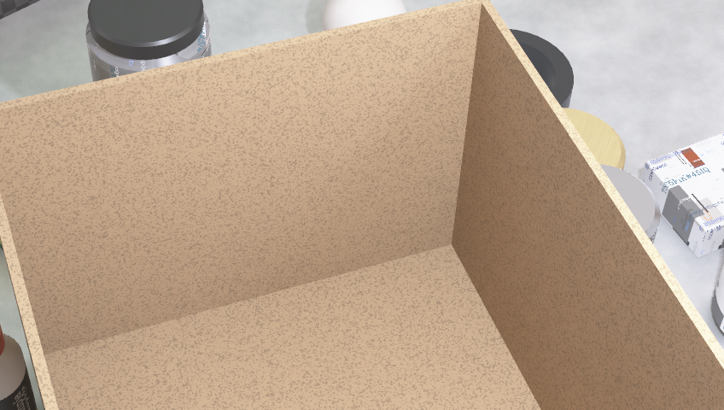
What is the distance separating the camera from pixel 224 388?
2.841ft

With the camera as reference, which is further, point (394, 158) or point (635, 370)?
point (394, 158)

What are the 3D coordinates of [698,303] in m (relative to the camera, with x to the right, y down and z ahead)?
(0.229, 0.067, 0.928)

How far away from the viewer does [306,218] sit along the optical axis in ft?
2.870

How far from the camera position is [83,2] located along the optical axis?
1118 mm

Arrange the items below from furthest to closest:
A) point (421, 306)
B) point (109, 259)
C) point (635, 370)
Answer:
point (421, 306)
point (109, 259)
point (635, 370)

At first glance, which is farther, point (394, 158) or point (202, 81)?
point (394, 158)

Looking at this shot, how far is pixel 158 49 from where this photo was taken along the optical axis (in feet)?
2.879

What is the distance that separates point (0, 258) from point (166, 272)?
143mm

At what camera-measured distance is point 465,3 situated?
79.0 cm

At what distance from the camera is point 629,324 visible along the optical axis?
70.6 cm

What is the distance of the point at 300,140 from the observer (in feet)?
2.690

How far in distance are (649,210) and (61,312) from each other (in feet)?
1.215

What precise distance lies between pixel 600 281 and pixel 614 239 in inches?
1.46

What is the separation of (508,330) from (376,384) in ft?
0.306

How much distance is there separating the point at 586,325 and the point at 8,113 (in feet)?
1.101

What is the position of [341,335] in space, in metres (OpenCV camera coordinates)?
(-0.014, 0.086, 0.897)

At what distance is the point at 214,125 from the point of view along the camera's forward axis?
785 millimetres

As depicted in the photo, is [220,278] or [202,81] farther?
[220,278]

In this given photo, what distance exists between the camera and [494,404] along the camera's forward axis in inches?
34.03

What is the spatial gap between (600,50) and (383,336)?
0.341 metres

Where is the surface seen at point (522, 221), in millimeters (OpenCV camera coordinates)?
(96, 10, 815)

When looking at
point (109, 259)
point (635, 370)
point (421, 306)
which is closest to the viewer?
point (635, 370)
